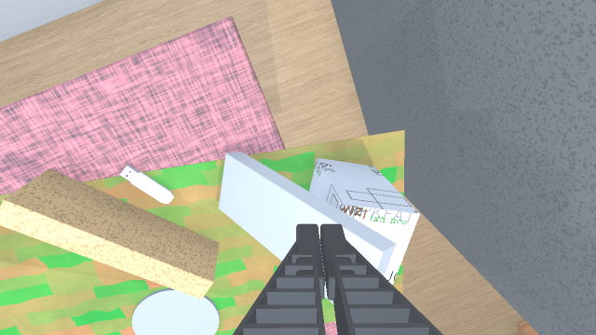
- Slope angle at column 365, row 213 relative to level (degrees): 0 deg
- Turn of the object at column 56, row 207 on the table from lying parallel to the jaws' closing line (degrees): 34 deg
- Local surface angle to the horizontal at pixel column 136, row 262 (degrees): 0 deg
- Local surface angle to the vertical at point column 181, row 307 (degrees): 90 deg
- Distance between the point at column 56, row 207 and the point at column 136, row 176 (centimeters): 7 cm
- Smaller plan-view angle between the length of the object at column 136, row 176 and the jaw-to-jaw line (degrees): 43 deg
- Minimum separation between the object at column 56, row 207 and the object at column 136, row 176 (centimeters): 2 cm
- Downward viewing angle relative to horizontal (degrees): 66 deg
